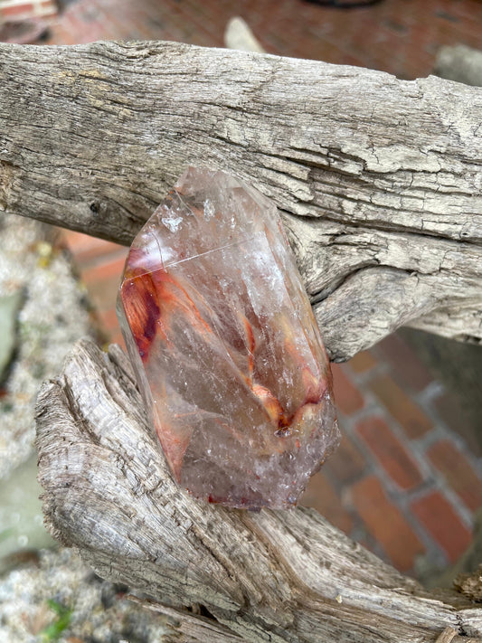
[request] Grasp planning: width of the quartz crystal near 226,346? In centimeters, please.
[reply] 5.0 centimeters
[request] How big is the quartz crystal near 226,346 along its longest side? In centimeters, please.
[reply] 9.2 centimeters
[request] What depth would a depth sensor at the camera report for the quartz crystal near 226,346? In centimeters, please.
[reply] 21.9 centimeters
